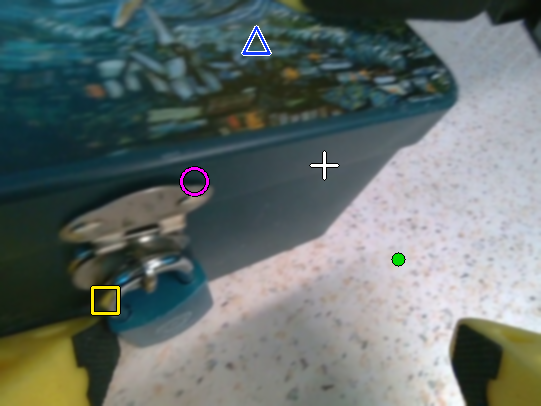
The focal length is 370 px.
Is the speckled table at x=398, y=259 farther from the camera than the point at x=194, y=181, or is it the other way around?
the speckled table at x=398, y=259
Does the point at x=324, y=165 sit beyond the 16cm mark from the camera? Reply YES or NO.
NO
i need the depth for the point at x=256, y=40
7.2cm
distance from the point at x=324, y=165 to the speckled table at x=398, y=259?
9.1cm
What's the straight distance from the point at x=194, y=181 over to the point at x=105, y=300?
3.3cm
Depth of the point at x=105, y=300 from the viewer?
7.3cm
